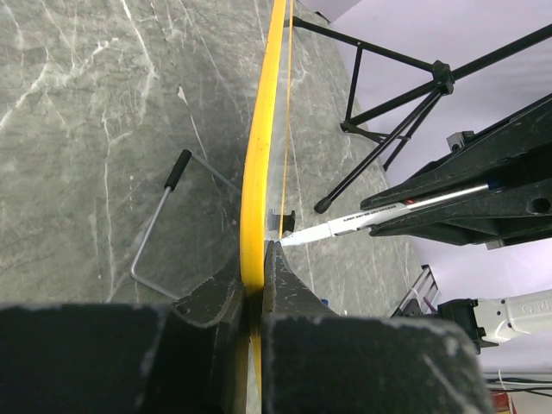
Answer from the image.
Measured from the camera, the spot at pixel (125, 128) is 32.1 centimetres away.
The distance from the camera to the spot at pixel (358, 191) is 70.0 centimetres.
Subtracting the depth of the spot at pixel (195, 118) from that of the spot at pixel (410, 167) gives 46.8 centimetres.
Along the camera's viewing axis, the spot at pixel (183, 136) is 37.5 centimetres out.
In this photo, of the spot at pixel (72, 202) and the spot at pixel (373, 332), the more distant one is the spot at pixel (72, 202).
